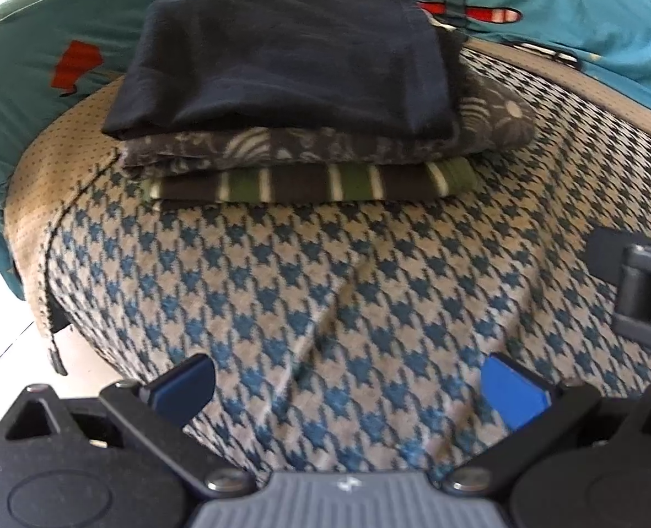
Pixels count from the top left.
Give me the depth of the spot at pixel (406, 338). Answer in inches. 9.0
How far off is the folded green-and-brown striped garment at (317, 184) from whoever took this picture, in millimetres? 277
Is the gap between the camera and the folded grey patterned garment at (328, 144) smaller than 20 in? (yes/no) yes
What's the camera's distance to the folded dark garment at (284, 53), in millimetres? 251
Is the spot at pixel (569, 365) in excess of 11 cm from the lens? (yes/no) yes
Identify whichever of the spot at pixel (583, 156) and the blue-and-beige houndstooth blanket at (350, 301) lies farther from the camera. spot at pixel (583, 156)
